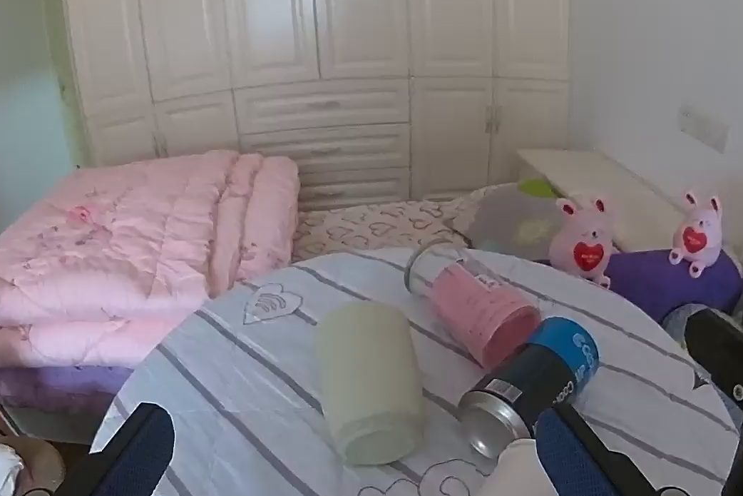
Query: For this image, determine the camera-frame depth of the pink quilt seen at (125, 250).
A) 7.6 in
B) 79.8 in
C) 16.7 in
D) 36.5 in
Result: D)
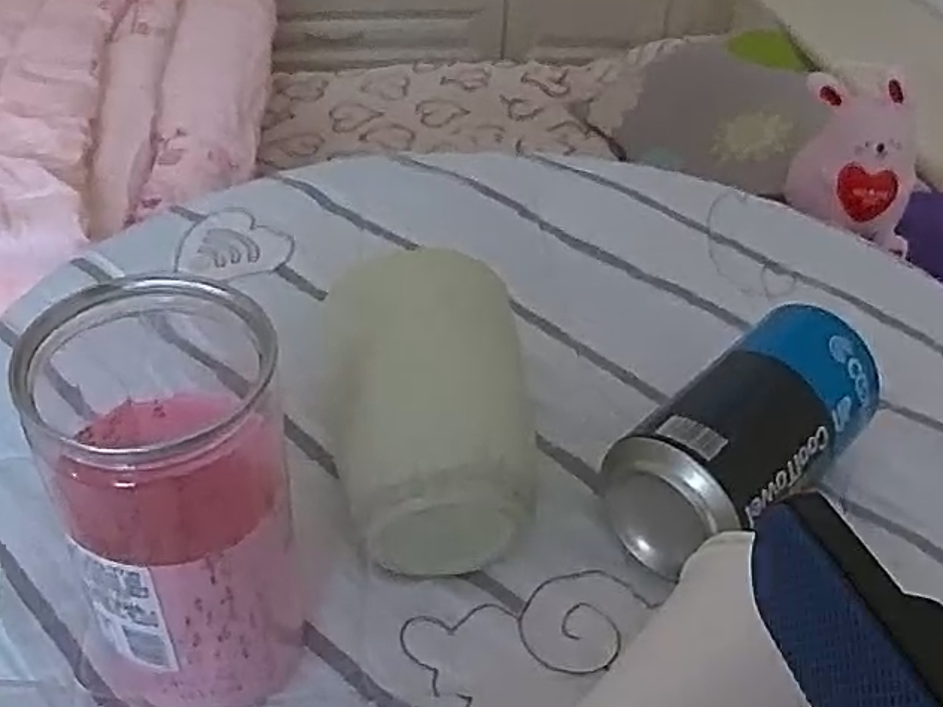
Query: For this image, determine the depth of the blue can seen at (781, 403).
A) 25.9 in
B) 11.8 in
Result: B)
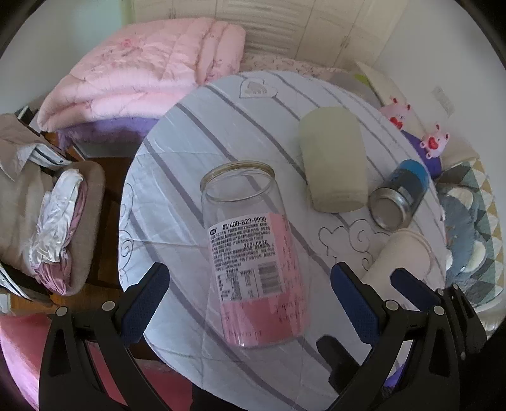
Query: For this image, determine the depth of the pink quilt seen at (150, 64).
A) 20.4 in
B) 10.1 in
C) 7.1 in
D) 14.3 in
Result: A)
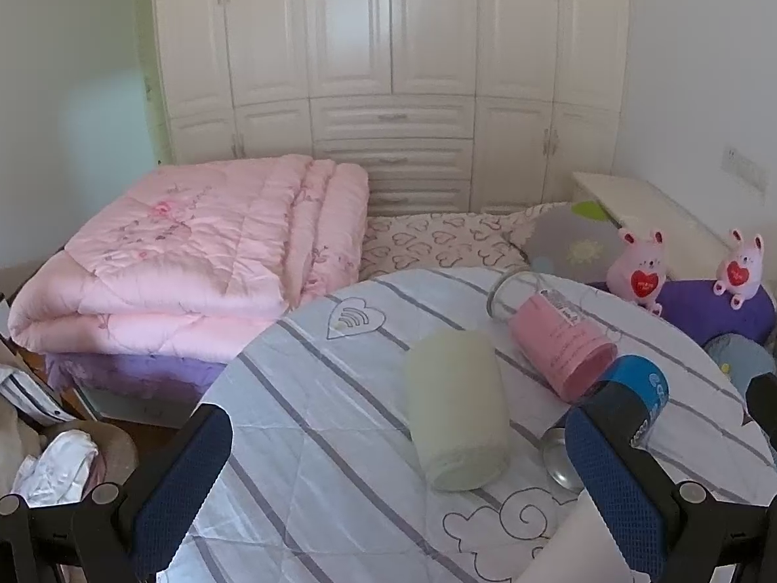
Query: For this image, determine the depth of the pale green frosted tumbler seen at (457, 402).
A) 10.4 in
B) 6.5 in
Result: A)
